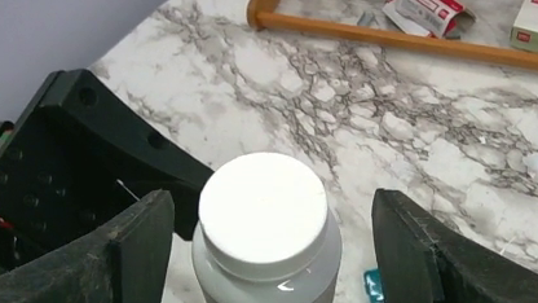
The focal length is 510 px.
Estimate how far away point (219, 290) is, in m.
0.160
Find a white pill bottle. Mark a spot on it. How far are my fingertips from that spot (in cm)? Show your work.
Where the fingertips would meet: pixel (272, 199), depth ≈ 14.9 cm
White pill bottle: pixel (265, 238), depth ≈ 14.5 cm
Forward = object depth - fingertip depth = 14.5 - 14.9 = -0.4 cm
Right of the fingertips ≈ -0.2 cm
Down from the fingertips ≈ 1.1 cm
Distance = √(forward² + right² + down²) = √((-0.4)² + (-0.2)² + 1.1²) = 1.2 cm
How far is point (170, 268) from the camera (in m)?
0.485
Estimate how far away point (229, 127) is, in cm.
56.2
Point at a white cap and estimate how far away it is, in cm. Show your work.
Location: (263, 206)
Edge pixels: (199, 216), (326, 216)
Size in pixels = 326 - 199 = 127 px
Actual size ≈ 3.7 cm
Depth = focal length · actual size / size in pixels = 510 · 3.7 / 127 = 14.9 cm
